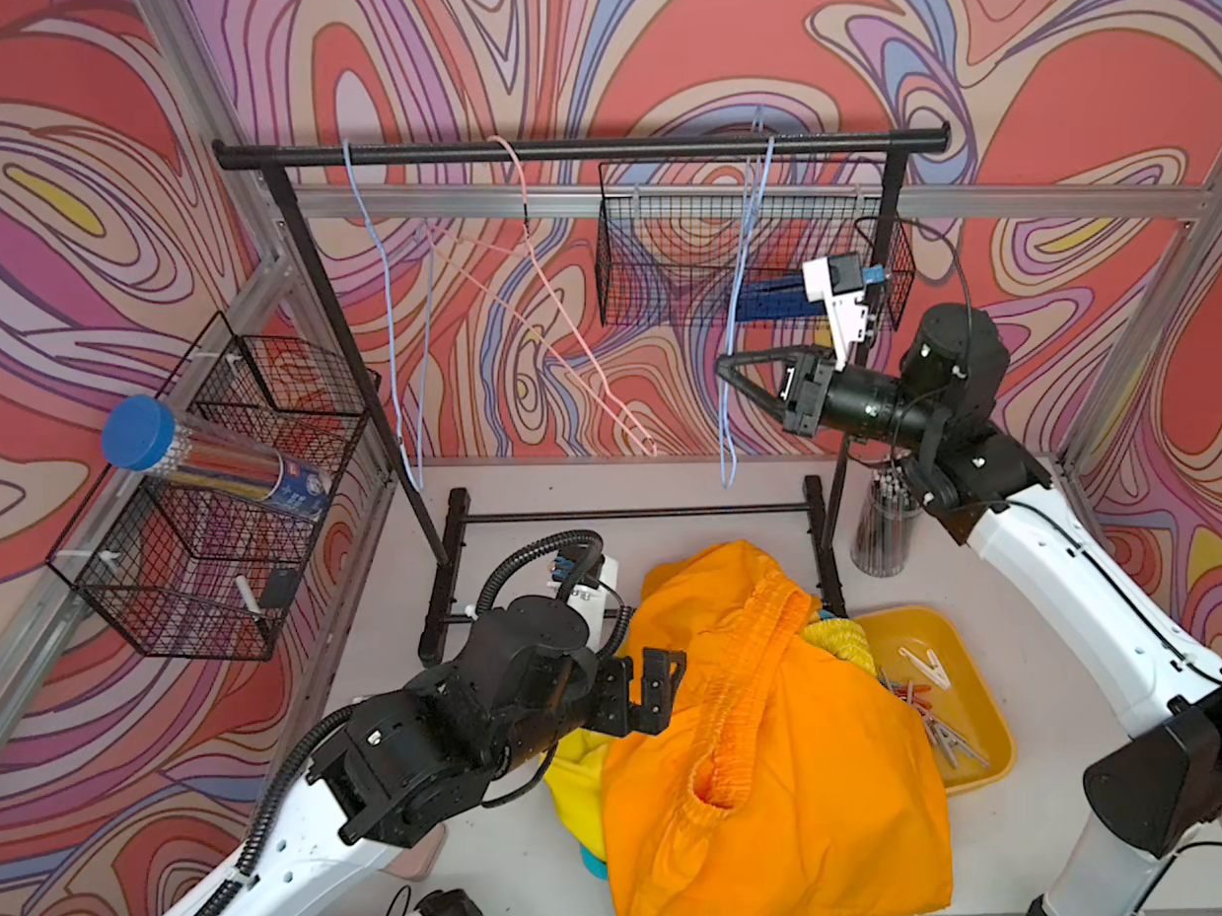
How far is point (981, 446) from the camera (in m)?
0.571
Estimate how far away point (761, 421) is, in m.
1.219
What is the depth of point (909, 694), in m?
0.924
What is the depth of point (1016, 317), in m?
1.047
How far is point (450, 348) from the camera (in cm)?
109.8
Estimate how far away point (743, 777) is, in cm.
71.9
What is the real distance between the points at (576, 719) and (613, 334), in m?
0.696
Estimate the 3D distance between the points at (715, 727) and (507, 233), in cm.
69.1
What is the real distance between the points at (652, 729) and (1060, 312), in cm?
87.8
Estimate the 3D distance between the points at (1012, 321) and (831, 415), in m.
0.612
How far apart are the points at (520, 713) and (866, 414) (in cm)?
35.6
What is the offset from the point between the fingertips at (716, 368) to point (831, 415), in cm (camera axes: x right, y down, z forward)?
9.6, 4.7, -3.3
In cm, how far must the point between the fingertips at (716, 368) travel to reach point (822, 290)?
11.2
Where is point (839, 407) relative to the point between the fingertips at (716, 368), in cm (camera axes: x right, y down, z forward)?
10.1, 4.1, -3.8
